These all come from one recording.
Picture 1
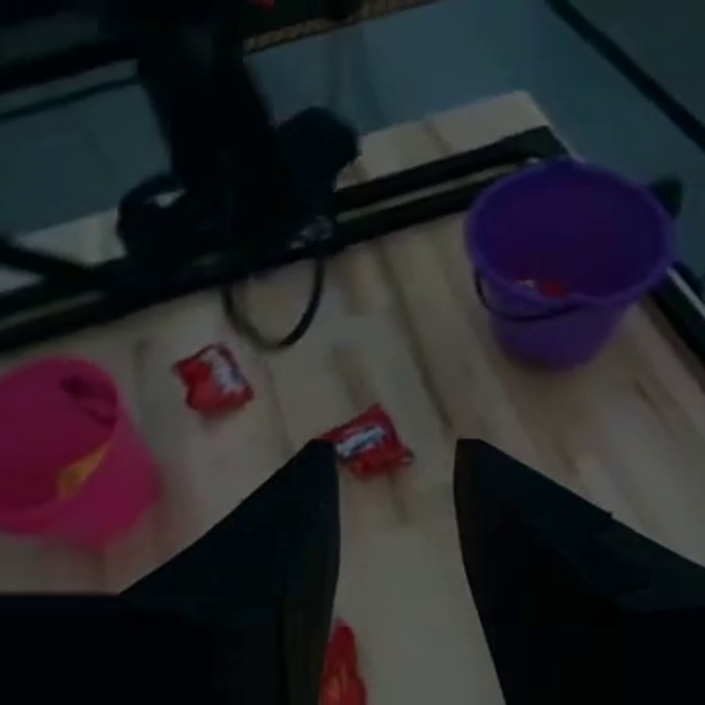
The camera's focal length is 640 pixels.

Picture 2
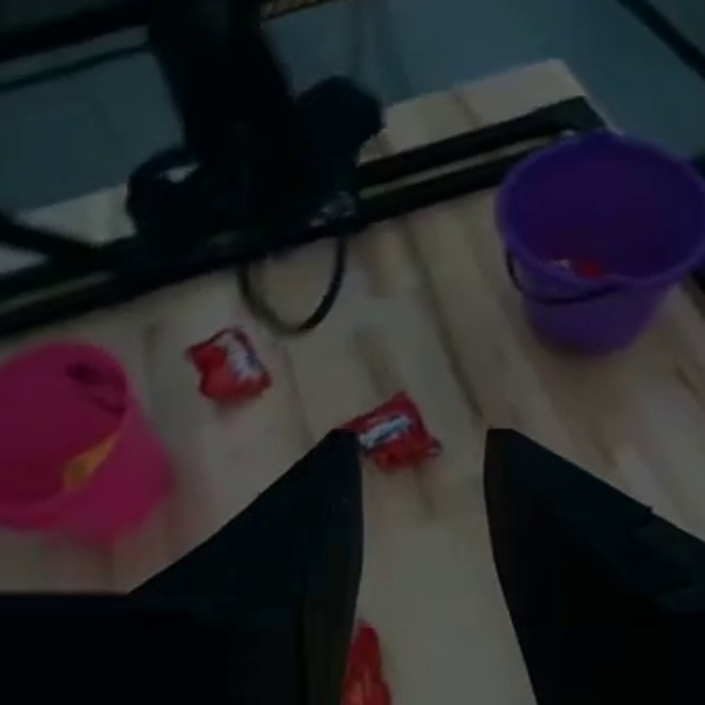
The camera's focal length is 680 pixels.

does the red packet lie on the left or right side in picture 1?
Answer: left
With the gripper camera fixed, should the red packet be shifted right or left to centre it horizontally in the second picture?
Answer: right
